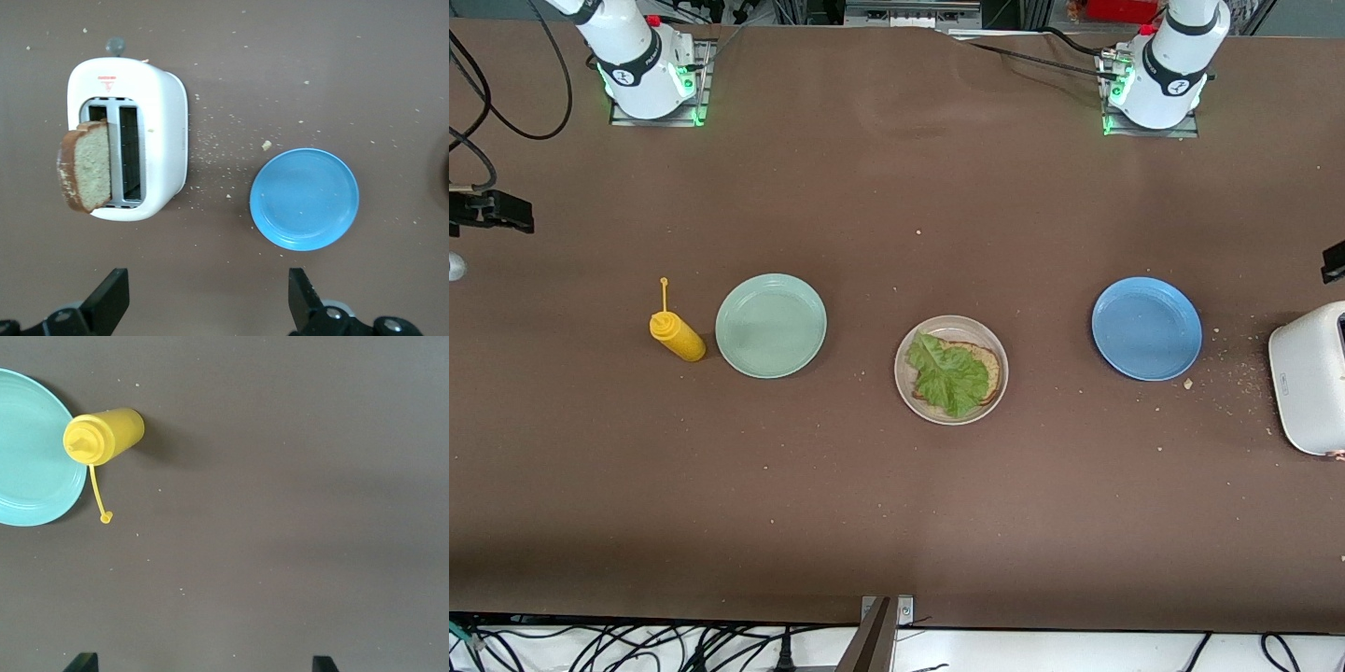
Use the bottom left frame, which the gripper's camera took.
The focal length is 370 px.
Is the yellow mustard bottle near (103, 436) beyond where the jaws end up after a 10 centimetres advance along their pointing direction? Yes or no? yes
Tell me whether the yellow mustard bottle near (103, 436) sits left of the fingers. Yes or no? yes
